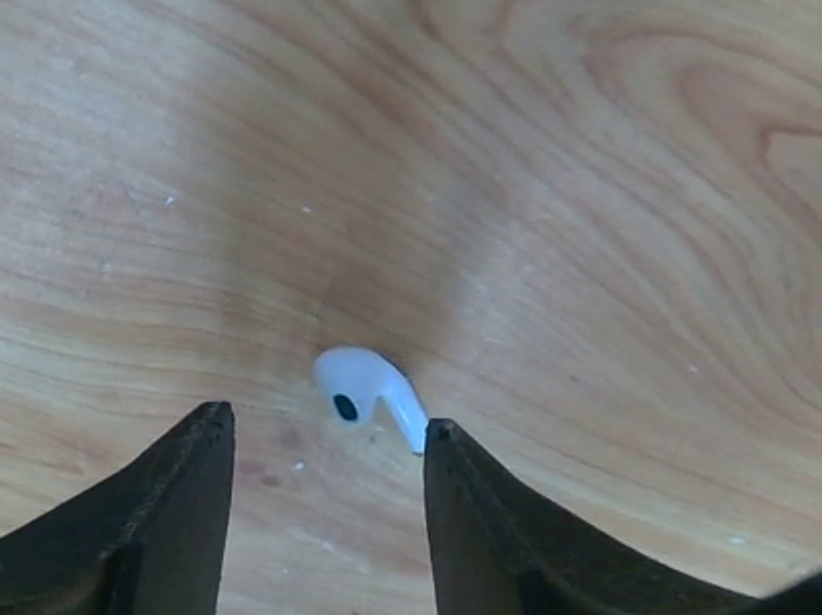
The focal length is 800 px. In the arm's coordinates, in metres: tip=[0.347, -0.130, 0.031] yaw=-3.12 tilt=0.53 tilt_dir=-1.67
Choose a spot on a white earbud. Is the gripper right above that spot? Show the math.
White earbud: at (357, 378)
Where the gripper would land: (317, 394)
Offset right in the picture ≈ 0.008 m
Offset up in the picture ≈ 0.005 m
Picture right, in the arm's axes = (cos(yaw), sin(yaw)) = (cos(-3.12), sin(-3.12)) = (-1.000, -0.022)
Picture up, in the arm's axes = (-sin(yaw), cos(yaw)) = (0.022, -1.000)
Move = offset right × picture right + offset up × picture up = 0.008 × (-1.000, -0.022) + 0.005 × (0.022, -1.000) = (-0.008, -0.005) m
Target = tip + move = (0.347, -0.130) + (-0.008, -0.005) = (0.339, -0.135) m
Length of the move = √((-0.008)² + (-0.005)²) = 0.009 m
Lined up (within 0.02 m)? 0.009 < 0.02, so yes
